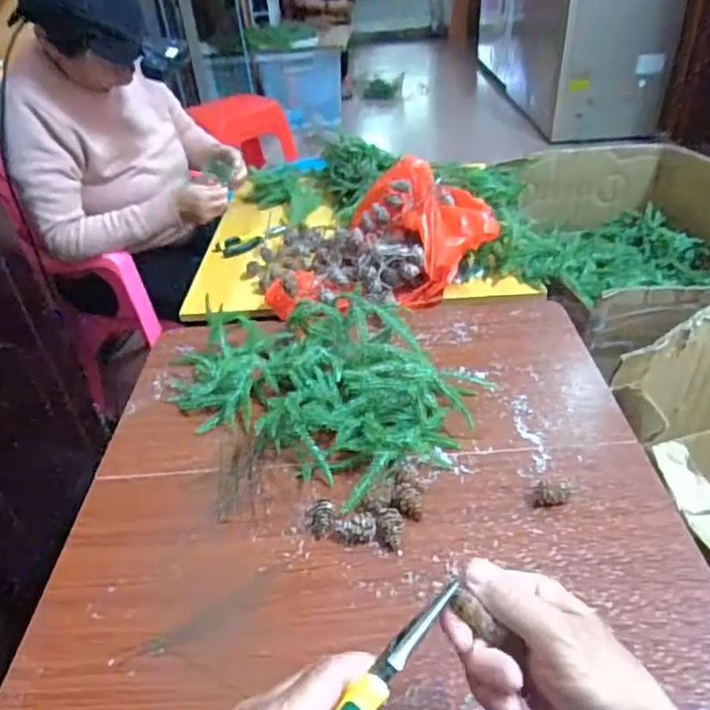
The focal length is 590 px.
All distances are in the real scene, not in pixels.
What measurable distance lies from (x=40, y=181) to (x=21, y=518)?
58.8 centimetres

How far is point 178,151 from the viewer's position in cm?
128.3

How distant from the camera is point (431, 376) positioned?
63.9 cm

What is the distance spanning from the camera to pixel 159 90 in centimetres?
126.1

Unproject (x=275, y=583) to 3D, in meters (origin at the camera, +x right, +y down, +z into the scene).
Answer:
(-0.070, 0.201, 0.519)

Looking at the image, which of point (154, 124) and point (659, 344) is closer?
point (659, 344)

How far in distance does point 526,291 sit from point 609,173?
0.670 meters

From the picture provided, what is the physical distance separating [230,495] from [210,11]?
8.310 feet

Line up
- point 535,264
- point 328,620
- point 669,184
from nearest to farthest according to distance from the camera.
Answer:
point 328,620
point 535,264
point 669,184

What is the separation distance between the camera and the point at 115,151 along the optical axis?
113.3cm

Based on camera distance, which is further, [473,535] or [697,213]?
[697,213]

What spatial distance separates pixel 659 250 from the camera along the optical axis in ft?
4.360

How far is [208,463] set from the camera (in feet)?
2.089

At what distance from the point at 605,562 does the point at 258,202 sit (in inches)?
39.21

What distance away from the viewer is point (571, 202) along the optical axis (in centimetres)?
145.7

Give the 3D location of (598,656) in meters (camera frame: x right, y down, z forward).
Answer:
(0.124, 0.153, 0.299)

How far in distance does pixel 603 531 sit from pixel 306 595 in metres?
0.273

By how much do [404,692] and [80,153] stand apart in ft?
3.454

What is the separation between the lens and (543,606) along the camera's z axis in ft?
1.014

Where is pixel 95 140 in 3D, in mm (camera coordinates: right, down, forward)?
(-486, -402, 1101)

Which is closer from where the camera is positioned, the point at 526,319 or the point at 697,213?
the point at 526,319

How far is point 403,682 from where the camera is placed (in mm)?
441

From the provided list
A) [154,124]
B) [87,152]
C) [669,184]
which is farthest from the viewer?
[669,184]
